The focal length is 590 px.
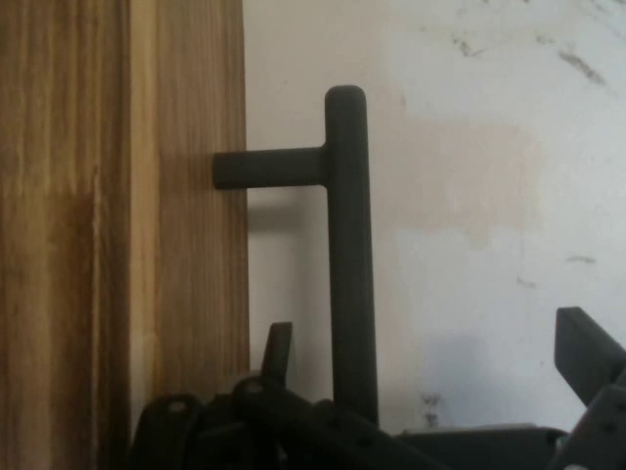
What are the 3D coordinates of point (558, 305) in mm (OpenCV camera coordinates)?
(105, 30, 255)

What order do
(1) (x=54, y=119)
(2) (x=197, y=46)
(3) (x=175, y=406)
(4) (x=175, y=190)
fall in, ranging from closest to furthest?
1. (3) (x=175, y=406)
2. (1) (x=54, y=119)
3. (4) (x=175, y=190)
4. (2) (x=197, y=46)

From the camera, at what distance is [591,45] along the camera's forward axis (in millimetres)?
262

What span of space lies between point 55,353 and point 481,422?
0.602 ft

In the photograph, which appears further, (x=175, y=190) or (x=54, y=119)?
(x=175, y=190)

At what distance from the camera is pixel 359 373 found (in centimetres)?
19.8

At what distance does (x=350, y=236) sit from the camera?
0.665 ft

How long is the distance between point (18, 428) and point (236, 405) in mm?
56

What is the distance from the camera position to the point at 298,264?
270 millimetres

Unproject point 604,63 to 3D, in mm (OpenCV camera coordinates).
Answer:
(127, -75, 261)

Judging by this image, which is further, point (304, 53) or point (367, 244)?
point (304, 53)

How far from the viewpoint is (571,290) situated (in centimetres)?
25.5

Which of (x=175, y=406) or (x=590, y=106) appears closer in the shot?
(x=175, y=406)

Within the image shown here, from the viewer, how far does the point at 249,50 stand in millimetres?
279

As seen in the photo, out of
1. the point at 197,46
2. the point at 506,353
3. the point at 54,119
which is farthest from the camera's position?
the point at 506,353

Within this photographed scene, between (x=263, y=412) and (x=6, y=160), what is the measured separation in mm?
87

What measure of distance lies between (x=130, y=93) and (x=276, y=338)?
0.075 metres

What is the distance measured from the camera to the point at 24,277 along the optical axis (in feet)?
0.463

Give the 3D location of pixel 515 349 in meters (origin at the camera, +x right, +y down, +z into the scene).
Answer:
(0.087, 0.049, 0.256)

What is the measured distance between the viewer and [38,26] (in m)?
0.146

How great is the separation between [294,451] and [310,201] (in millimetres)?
172

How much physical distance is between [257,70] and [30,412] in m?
0.187

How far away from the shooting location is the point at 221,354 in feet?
0.710
